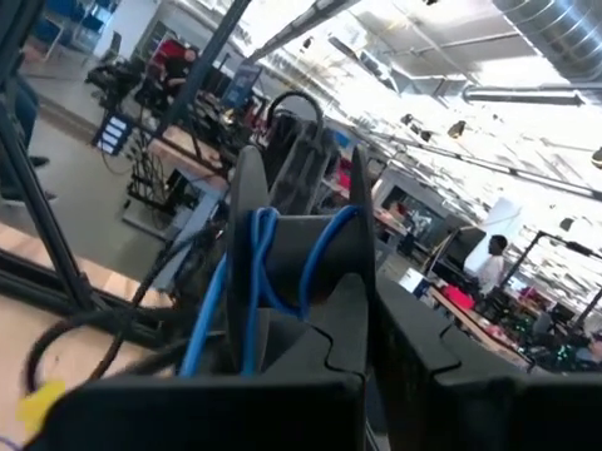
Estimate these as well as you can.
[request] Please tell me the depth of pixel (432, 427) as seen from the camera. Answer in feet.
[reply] approx. 0.2 feet
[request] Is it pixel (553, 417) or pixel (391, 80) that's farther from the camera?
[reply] pixel (391, 80)
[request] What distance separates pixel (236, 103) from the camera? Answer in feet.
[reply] approx. 11.6 feet
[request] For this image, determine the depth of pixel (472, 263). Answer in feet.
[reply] approx. 12.5 feet
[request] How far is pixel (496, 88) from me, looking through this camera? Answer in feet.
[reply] approx. 14.3 feet
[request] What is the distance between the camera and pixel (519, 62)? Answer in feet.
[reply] approx. 12.7 feet
